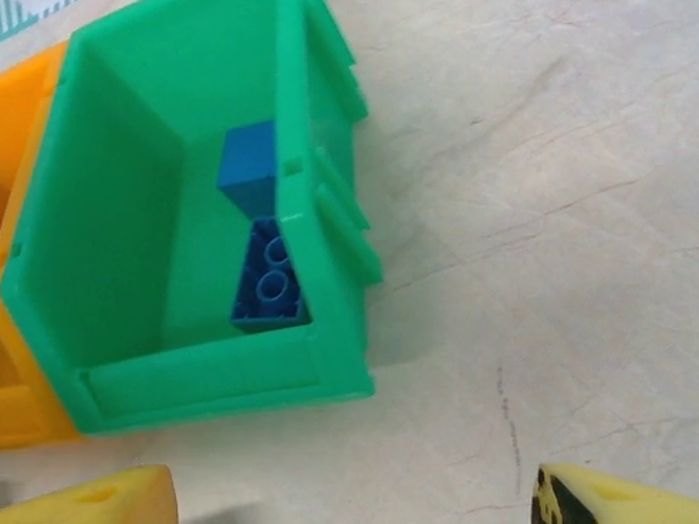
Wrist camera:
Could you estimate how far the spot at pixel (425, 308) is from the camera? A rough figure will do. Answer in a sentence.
From the lens, the spot at pixel (425, 308) is about 22 centimeters away.
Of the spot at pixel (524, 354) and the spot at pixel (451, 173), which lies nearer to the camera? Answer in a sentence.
Of the spot at pixel (451, 173) and the spot at pixel (524, 354), the one nearer the lens is the spot at pixel (524, 354).
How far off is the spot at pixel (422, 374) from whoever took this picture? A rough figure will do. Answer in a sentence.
The distance between the lens and the spot at pixel (422, 374) is 21 centimeters.
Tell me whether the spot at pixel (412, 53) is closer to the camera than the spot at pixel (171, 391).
no
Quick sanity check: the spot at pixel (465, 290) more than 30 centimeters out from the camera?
no
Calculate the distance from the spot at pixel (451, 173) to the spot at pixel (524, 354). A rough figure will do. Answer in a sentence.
The spot at pixel (451, 173) and the spot at pixel (524, 354) are 9 centimeters apart.
